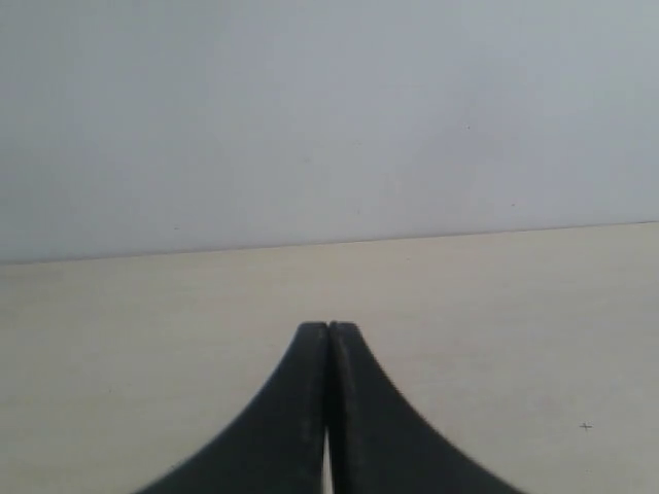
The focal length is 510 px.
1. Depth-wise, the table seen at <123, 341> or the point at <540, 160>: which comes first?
It looks like the table seen at <123, 341> is nearer.
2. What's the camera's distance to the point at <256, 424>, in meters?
I'd say 0.074 m.
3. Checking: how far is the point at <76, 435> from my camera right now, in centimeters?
Around 38.8 cm.
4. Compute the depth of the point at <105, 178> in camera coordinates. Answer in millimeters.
It's 622 mm away.
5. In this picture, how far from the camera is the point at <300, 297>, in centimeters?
I'd say 58.2 cm.
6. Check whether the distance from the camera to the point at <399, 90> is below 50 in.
Yes.
